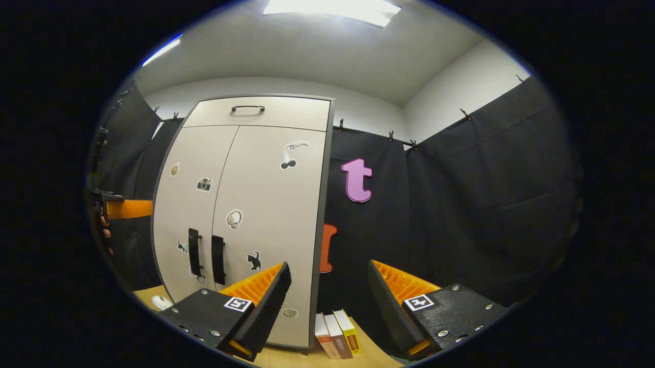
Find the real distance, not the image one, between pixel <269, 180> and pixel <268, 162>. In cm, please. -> 5.2
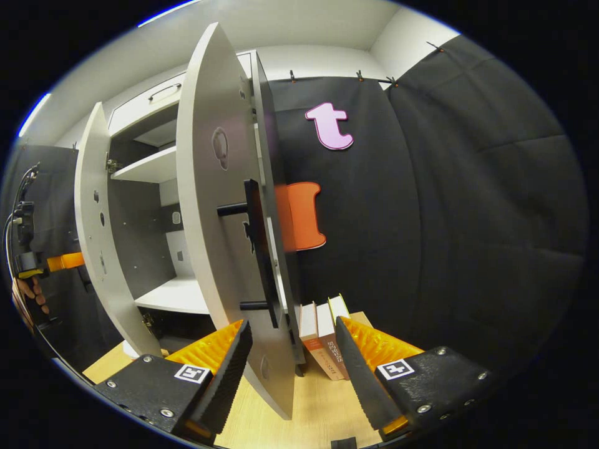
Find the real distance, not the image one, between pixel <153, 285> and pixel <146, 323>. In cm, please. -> 17.3
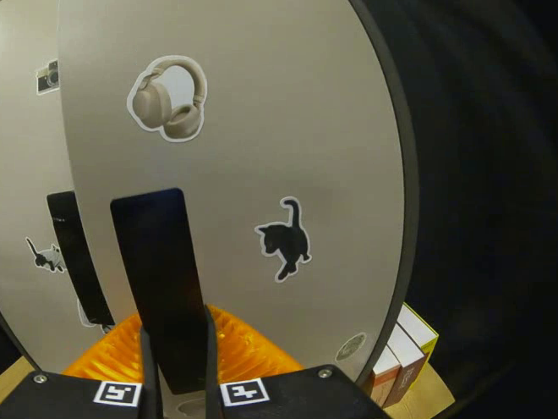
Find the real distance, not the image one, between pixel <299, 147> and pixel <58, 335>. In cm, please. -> 27.3
